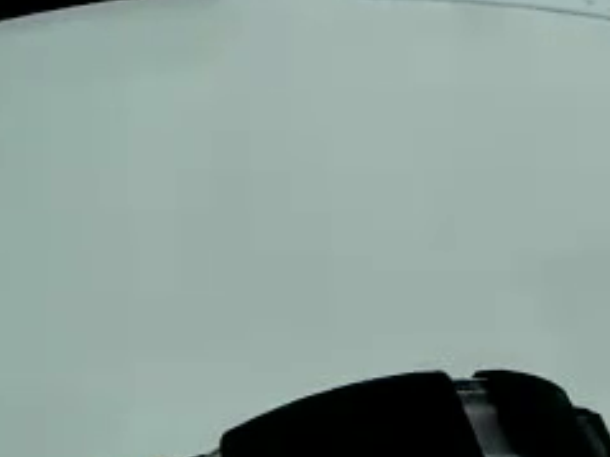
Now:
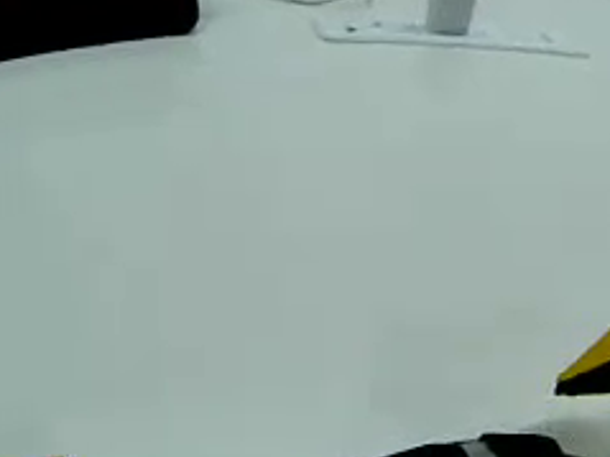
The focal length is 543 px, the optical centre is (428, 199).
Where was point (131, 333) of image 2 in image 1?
[119, 269]
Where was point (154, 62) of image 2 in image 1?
[183, 16]
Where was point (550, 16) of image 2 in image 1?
out of view
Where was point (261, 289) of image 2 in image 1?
[260, 230]
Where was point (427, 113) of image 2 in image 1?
[456, 64]
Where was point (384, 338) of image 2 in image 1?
[387, 285]
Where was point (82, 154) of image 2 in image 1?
[95, 97]
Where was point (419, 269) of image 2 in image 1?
[434, 216]
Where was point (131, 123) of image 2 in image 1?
[147, 68]
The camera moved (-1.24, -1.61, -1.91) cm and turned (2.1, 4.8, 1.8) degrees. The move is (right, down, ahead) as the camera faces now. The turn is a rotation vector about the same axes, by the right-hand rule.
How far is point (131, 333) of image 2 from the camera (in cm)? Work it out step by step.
Match in image 1: (119, 269)
Lens distortion: too large to triangulate
Estimated depth ≈ 18.6 cm
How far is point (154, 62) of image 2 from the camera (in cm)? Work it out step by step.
Match in image 1: (183, 16)
Lens distortion: too large to triangulate
Estimated depth ≈ 36.0 cm
